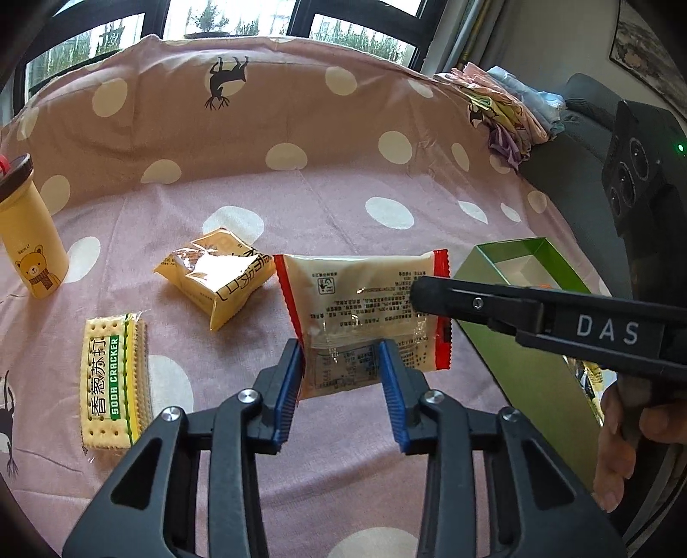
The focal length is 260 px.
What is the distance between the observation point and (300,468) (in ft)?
0.431

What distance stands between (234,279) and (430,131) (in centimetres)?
48.3

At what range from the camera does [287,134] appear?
374mm

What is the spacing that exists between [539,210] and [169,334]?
0.824 meters

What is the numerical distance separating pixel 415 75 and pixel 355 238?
1.523 ft

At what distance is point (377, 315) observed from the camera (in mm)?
124

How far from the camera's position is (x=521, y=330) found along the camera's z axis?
0.216ft

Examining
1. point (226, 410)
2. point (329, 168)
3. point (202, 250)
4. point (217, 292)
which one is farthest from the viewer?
point (329, 168)

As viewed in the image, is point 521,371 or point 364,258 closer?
point 364,258

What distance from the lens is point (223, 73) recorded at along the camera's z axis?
275 millimetres

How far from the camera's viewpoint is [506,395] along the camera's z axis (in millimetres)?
190

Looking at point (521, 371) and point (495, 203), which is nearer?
point (521, 371)

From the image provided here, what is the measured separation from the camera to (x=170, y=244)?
0.712ft

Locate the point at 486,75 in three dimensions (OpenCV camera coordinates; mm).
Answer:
(411, -597, 506)

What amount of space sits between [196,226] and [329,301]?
0.204 meters

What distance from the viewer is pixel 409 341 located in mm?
130

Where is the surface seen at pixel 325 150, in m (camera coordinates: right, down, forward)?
(-0.032, -0.219, 0.404)
